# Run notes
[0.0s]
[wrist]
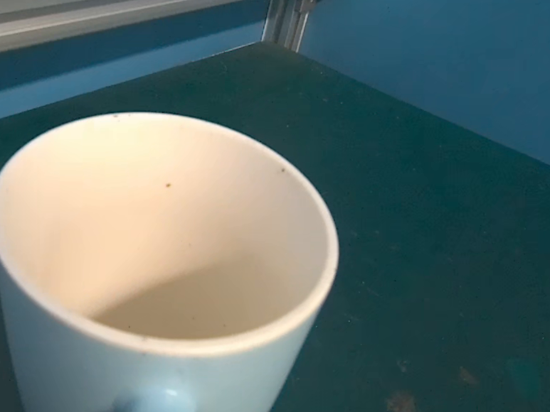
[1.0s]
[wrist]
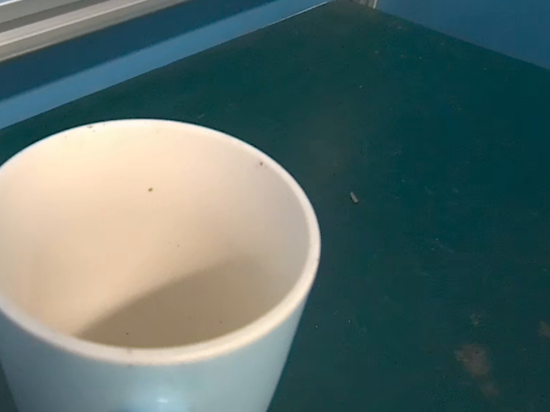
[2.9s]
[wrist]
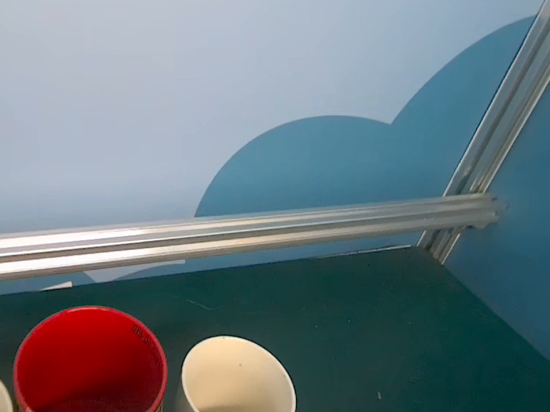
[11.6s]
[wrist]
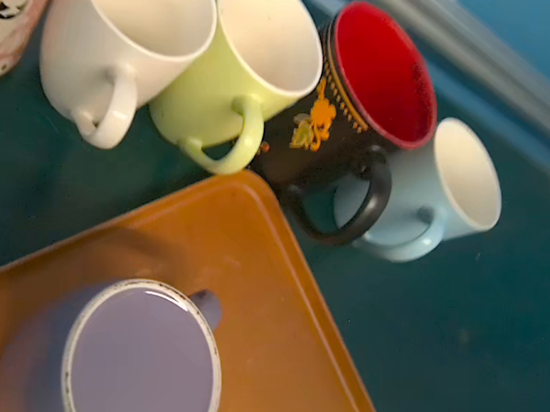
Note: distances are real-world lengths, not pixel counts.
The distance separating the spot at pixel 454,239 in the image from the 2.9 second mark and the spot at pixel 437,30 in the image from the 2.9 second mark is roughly 311 mm.
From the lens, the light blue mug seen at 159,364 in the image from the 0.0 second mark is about 83 mm away.
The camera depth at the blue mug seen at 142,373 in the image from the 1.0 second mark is 83 mm.
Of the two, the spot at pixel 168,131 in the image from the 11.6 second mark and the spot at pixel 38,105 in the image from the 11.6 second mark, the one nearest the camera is the spot at pixel 38,105 in the image from the 11.6 second mark.
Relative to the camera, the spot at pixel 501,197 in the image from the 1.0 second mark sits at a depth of 314 mm.
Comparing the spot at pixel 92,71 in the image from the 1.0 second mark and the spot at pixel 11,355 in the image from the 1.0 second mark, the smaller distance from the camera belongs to the spot at pixel 11,355 in the image from the 1.0 second mark.
